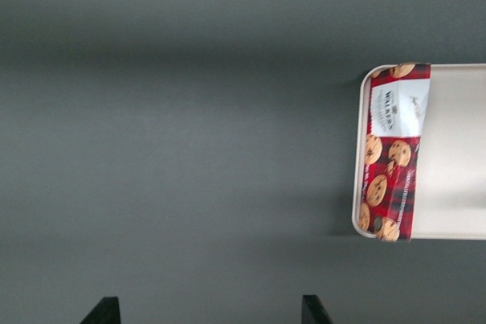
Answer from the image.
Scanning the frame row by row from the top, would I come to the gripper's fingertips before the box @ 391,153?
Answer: No.
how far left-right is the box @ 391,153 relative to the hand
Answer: 24.1 centimetres to the right or so.
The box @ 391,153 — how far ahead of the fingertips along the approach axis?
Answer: 28.9 centimetres from the fingertips.
